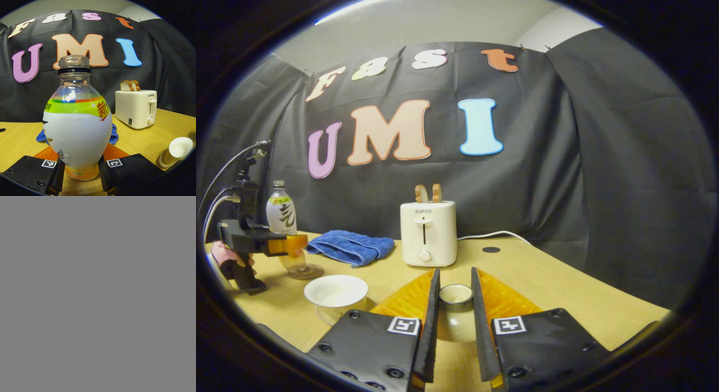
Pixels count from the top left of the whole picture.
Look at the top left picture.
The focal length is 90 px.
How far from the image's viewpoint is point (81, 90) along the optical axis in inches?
2.82

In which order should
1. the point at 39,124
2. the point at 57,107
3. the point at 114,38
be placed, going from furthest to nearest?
the point at 114,38 → the point at 39,124 → the point at 57,107

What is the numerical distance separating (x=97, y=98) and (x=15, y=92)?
2.164 feet

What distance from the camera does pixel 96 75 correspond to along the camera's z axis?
578 mm

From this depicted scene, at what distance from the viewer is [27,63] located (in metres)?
0.416

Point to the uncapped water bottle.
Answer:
(78, 122)

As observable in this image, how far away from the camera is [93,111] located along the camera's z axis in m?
0.064

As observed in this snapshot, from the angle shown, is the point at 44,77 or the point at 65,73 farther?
the point at 44,77

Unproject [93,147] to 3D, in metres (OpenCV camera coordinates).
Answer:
(-0.002, 0.049, 0.064)

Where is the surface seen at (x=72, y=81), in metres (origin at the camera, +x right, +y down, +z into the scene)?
(-0.022, -0.017, 0.074)

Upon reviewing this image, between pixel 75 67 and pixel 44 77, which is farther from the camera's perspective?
pixel 44 77

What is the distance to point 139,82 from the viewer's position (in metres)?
0.655

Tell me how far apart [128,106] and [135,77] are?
40.5 cm

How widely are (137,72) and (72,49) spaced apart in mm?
538

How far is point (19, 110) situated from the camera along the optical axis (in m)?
0.421

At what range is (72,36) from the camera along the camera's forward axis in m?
0.476

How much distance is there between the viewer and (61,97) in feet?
0.215

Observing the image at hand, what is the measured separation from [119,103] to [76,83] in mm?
398
